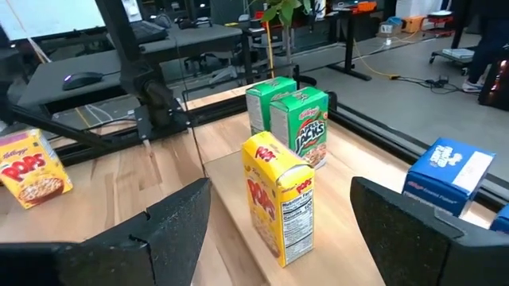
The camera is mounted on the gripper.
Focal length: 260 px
Measure the yellow box for me, longest side. No need to be exact. Say it as you would aloud. Answer: fourteen centimetres
Find the depth of the yellow box. No need to be exact. Say it as you would aloud. Answer: twenty-two centimetres
